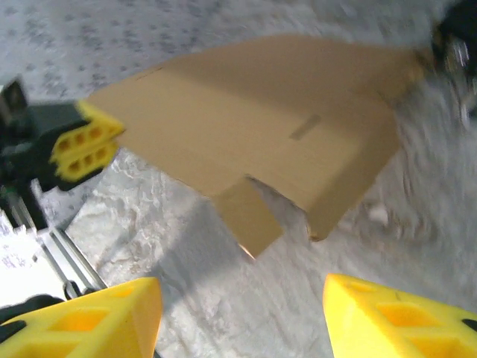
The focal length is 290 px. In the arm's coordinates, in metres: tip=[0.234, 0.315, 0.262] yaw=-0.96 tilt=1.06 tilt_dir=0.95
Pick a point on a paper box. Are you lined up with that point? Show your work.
Paper box: at (288, 112)
Spot straight below the gripper: (376, 324)
Error right in the picture ≈ -0.010 m
Error up in the picture ≈ 0.158 m
Picture right, in the arm's axes = (cos(yaw), sin(yaw)) = (cos(-0.96), sin(-0.96)) = (0.574, -0.819)
Picture up, in the arm's axes = (-sin(yaw), cos(yaw)) = (0.819, 0.574)
Move = error right × picture right + error up × picture up = -0.010 × (0.574, -0.819) + 0.158 × (0.819, 0.574) = (0.124, 0.099) m
Target = tip + move = (0.234, 0.315) + (0.124, 0.099) = (0.358, 0.414) m
Distance to move = √(0.124² + 0.099²) = 0.159 m
Lined up (within 0.02 m)? 0.159 ≥ 0.02, so no
